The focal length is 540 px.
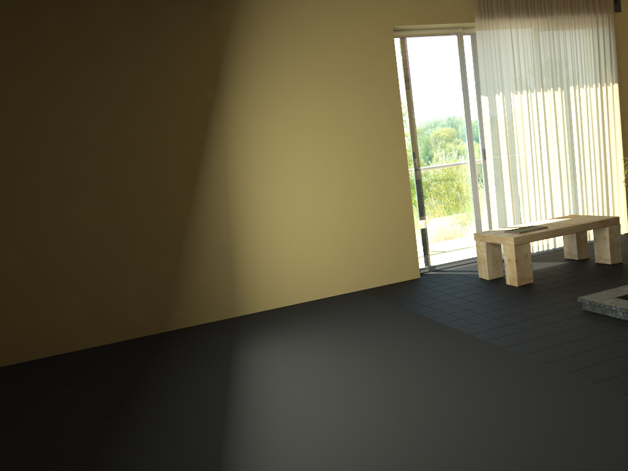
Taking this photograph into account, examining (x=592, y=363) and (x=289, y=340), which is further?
(x=289, y=340)

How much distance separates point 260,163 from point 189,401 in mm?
2215

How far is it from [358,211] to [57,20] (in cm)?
279

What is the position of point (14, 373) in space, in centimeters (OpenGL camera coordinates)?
(-208, -102, -377)

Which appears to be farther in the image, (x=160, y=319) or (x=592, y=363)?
(x=160, y=319)

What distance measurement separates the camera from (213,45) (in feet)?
14.3

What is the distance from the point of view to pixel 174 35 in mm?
4254

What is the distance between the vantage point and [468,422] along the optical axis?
2.28 meters

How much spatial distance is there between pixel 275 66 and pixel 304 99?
1.19ft

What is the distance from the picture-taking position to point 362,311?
420 centimetres

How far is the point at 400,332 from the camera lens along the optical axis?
3.59 metres

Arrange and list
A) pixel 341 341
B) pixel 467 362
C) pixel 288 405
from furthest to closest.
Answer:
pixel 341 341 → pixel 467 362 → pixel 288 405

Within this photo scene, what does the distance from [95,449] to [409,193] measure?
11.3 ft

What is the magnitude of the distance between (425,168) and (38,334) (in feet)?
11.9

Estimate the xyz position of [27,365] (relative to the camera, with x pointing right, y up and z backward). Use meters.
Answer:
(-2.07, -1.00, -3.93)

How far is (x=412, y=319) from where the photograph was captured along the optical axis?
3.84 metres

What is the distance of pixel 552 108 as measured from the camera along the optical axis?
5.50 metres

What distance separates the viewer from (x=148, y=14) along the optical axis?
4.18 metres

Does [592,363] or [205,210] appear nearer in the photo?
[592,363]

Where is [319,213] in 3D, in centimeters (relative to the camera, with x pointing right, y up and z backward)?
(5, 12, -474)

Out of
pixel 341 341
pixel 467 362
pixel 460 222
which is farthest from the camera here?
pixel 460 222

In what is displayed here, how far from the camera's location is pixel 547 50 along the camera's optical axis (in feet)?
17.8

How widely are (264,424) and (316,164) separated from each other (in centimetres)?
265
